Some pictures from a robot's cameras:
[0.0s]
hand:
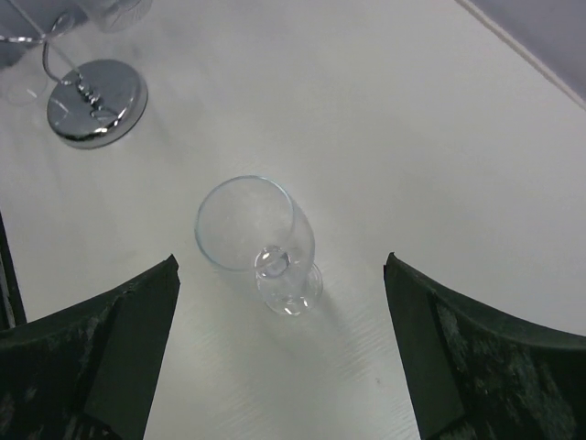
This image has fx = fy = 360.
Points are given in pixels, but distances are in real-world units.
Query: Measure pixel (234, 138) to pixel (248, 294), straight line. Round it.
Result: Approximately 21 centimeters.
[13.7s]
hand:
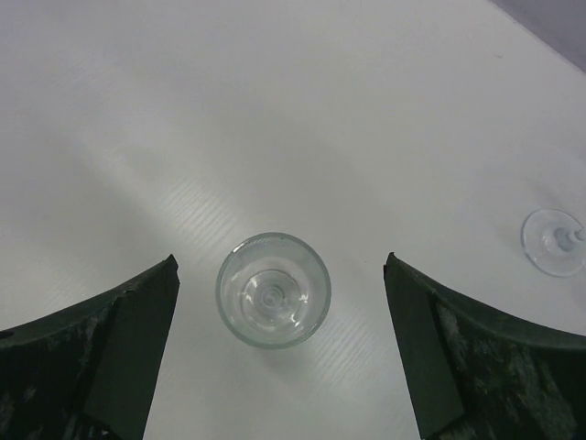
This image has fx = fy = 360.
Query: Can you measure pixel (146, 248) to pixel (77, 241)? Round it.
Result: ~6 centimeters
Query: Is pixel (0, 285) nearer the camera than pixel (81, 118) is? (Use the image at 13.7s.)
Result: yes
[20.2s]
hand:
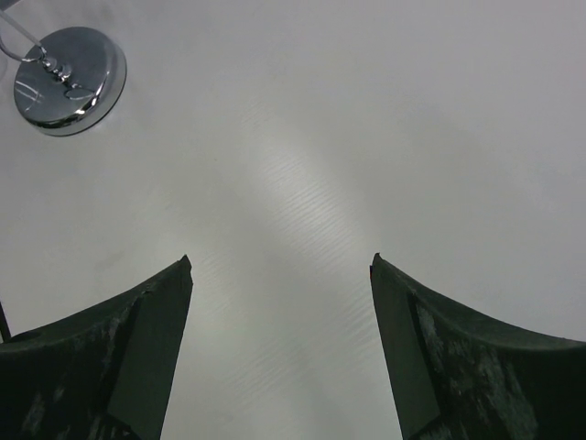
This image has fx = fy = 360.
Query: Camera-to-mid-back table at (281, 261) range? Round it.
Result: The depth is 35 centimeters.
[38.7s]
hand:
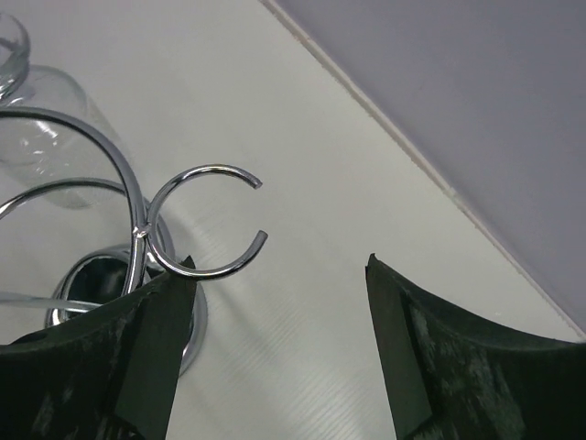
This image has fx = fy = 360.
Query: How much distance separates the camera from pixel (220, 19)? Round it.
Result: That's 47 centimeters.
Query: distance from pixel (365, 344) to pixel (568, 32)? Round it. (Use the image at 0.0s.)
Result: My estimate is 43 centimeters.
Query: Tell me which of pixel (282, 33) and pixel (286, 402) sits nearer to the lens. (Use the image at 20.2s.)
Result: Pixel (286, 402) sits closer.
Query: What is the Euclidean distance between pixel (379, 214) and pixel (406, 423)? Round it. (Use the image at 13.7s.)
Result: 18 centimeters or so.
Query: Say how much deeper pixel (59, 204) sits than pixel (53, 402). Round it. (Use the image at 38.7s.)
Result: Around 31 centimeters, I think.
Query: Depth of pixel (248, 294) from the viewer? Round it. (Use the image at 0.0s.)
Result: 40 centimeters.
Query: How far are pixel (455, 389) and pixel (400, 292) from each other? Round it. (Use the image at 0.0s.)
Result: Around 5 centimeters, point to point.
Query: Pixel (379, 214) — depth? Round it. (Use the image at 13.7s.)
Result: 35 centimeters.
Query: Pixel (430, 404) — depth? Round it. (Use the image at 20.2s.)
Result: Estimated at 8 centimeters.
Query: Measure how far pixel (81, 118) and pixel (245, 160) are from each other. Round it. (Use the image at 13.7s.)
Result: Somewhere around 17 centimeters.
